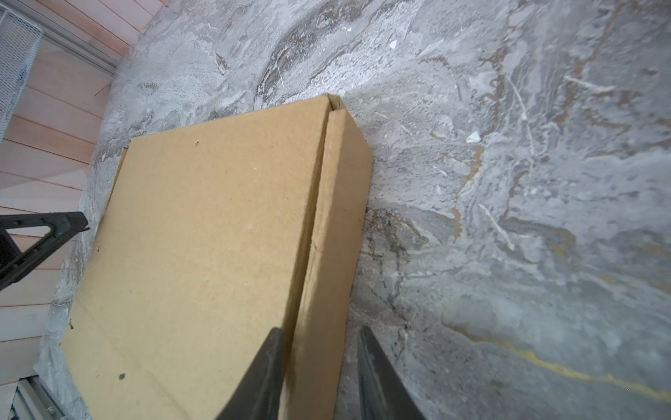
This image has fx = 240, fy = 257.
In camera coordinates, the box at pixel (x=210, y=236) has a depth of 14.0 centimetres.
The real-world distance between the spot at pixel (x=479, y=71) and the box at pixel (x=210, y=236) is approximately 17.4 centimetres.
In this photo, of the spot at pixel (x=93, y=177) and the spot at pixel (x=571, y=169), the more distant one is the spot at pixel (x=93, y=177).
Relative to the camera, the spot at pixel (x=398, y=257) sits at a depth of 13.0 centimetres.
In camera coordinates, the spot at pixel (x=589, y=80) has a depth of 10.2 centimetres.
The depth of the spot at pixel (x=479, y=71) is 12.8 centimetres.
